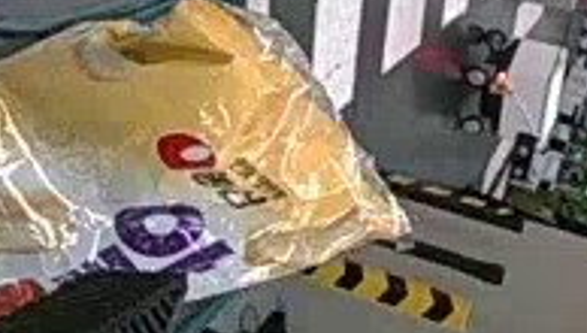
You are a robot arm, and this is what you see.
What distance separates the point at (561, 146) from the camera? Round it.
From the viewpoint of this photo, the point at (561, 146) is 32 ft away.

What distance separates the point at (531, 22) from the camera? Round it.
From the viewpoint of this photo, the point at (531, 22) is 24 ft away.

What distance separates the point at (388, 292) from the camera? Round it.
From the viewpoint of this photo, the point at (388, 292) is 9 ft away.

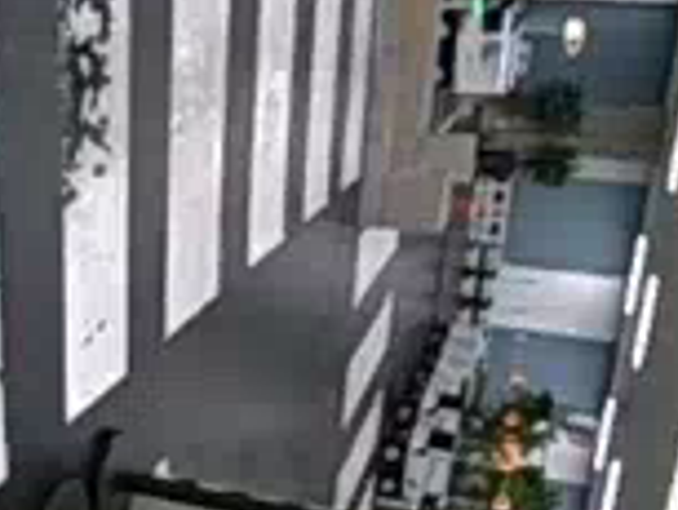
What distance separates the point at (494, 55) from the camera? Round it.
From the viewpoint of this photo, the point at (494, 55) is 30 ft away.

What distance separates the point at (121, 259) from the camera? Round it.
From the viewpoint of this photo, the point at (121, 259) is 9 ft away.

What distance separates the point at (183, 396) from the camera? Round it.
From the viewpoint of this photo, the point at (183, 396) is 12 ft away.

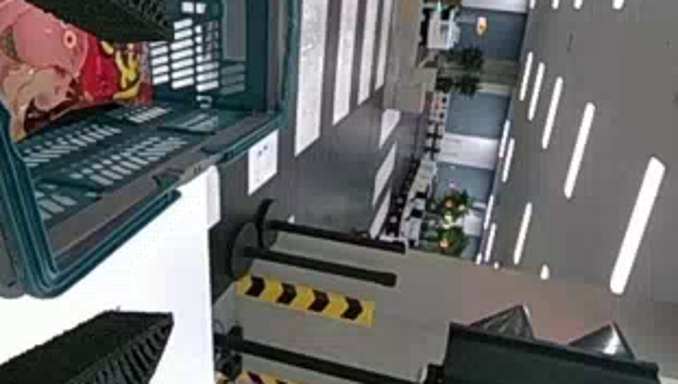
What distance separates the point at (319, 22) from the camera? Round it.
From the viewpoint of this photo, the point at (319, 22) is 11 ft away.

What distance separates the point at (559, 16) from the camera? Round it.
From the viewpoint of this photo, the point at (559, 16) is 29 ft away.

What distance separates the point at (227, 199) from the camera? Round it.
From the viewpoint of this photo, the point at (227, 199) is 8 ft away.

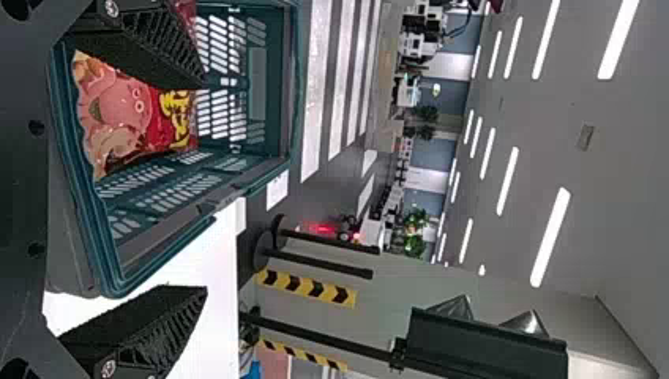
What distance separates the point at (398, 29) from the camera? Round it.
From the viewpoint of this photo, the point at (398, 29) is 24 ft away.

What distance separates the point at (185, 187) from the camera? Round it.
From the viewpoint of this photo, the point at (185, 187) is 1 ft away.

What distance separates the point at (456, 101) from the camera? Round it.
From the viewpoint of this photo, the point at (456, 101) is 44 ft away.

